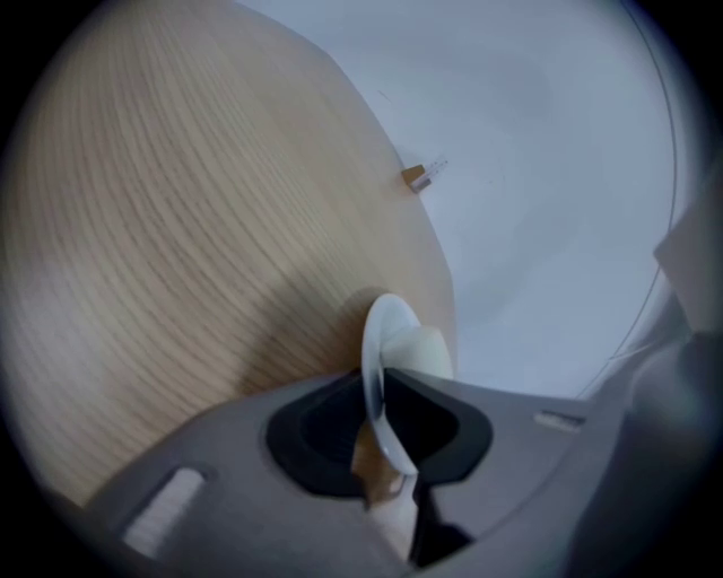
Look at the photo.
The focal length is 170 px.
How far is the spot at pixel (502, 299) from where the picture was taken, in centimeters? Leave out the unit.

68.2

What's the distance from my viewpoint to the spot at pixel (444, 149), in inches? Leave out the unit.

16.3

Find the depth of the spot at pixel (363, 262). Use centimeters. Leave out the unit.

15.4

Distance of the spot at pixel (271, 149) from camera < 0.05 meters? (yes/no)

no

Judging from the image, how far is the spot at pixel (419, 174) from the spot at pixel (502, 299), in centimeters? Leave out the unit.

68.0

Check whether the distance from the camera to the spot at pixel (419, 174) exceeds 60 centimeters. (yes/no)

no

